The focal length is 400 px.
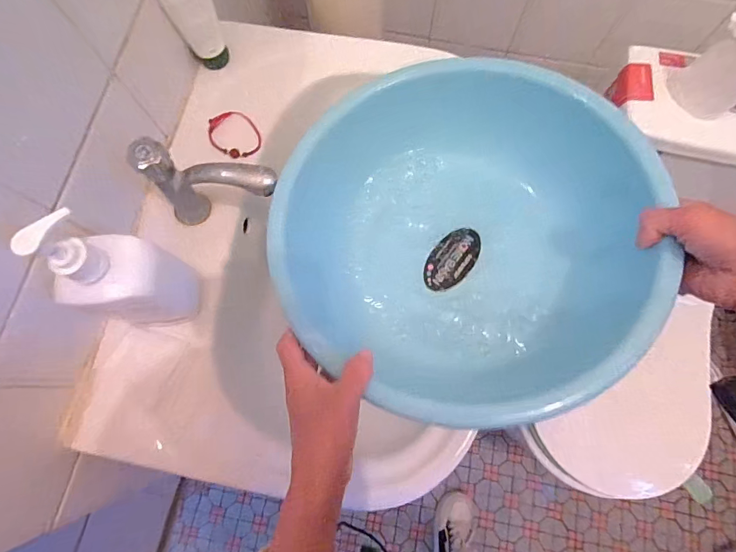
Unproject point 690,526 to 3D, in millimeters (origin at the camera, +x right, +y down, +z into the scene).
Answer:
(874, 680, 1073)

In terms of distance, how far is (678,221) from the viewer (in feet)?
0.961

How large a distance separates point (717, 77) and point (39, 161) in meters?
0.771

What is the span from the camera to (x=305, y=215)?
44.5 centimetres

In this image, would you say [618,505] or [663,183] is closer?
[663,183]

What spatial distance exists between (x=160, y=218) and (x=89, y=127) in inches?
4.46

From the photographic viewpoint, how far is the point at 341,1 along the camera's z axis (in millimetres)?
563

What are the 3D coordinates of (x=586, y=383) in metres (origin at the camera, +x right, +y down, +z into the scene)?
(0.164, 0.081, 0.297)

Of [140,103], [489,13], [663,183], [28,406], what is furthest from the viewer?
[489,13]

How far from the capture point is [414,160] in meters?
0.463

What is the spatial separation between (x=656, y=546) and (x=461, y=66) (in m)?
1.325

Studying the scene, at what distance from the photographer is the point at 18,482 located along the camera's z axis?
369 millimetres

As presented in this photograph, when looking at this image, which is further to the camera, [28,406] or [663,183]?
[28,406]

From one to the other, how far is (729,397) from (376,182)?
1.193 ft

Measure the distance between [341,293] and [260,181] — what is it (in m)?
0.137

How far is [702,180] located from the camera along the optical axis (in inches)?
29.30

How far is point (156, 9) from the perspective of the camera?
0.435m

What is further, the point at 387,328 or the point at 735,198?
the point at 735,198

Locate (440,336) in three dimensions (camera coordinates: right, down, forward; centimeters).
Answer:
(7.2, 6.0, 39.5)

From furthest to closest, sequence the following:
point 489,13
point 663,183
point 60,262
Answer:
point 489,13 → point 663,183 → point 60,262

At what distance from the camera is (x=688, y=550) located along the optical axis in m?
1.055

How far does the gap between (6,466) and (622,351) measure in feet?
1.738

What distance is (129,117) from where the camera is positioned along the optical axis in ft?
1.390
